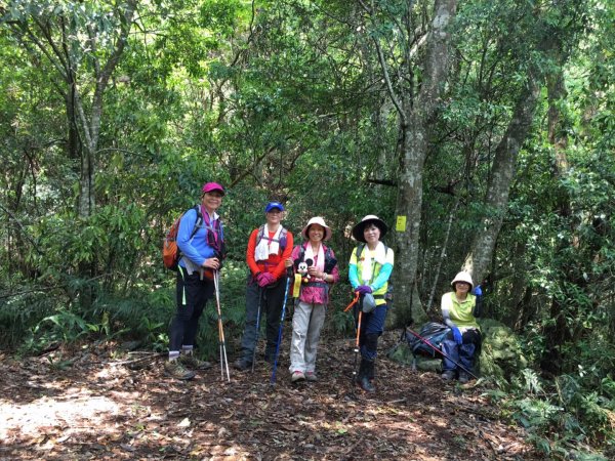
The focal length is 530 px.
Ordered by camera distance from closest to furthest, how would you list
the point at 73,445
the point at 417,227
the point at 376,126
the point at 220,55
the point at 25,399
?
the point at 73,445 < the point at 25,399 < the point at 417,227 < the point at 376,126 < the point at 220,55

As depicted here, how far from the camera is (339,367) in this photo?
6.60 metres

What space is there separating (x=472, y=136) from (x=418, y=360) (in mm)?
4261

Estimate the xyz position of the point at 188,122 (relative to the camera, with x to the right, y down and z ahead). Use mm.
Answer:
(-2667, -2415, 11820)

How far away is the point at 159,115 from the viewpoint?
7.33m

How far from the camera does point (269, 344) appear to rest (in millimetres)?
6332

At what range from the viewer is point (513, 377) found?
6.30 metres

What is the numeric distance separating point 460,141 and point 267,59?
13.1ft

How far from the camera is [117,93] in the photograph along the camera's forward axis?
8.56 metres

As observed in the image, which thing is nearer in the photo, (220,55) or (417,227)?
(417,227)

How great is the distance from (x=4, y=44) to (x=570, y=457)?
9069 mm

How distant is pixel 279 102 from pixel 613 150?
5.25 metres

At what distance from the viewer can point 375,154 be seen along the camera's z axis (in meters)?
10.0

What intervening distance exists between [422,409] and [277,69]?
6.58 metres

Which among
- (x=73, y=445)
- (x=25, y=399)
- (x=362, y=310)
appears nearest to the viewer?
(x=73, y=445)

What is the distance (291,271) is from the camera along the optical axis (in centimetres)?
596

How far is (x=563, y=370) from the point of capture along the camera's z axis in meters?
7.62

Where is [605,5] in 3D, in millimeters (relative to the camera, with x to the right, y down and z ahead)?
(4099, -3097, 7285)

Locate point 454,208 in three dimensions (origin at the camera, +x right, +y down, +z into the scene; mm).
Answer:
(2556, -383, 9195)

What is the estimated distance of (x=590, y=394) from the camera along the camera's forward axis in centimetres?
598

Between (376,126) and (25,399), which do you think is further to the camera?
(376,126)

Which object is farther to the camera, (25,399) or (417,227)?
(417,227)

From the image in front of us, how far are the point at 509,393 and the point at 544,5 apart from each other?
5464mm
